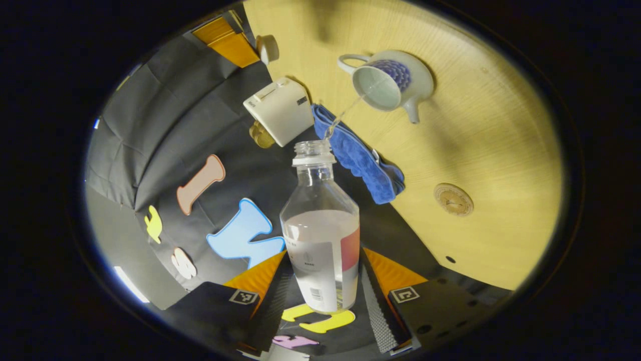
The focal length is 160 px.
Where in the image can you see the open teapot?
(388, 82)

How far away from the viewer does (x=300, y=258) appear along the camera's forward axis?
0.10 m

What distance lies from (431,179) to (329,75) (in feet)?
1.07

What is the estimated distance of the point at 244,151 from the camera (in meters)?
0.55

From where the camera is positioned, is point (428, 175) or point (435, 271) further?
point (435, 271)

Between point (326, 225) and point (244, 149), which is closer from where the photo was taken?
point (326, 225)

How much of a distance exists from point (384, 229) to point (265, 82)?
90.3 cm

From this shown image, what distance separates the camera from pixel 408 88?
0.267 feet

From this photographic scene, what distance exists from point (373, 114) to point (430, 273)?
77.5 centimetres

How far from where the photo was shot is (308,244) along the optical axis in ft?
0.31

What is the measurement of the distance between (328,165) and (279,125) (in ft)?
1.22

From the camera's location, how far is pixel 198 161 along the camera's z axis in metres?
0.57

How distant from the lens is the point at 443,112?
0.432 feet

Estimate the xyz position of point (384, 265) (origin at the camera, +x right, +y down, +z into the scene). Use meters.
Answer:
(0.049, 0.071, 0.098)

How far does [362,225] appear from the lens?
50.3 cm

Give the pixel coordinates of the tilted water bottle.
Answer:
(321, 240)

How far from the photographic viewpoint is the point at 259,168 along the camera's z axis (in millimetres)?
535

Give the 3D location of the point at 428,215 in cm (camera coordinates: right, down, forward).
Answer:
(29.2, 10.0, 34.5)
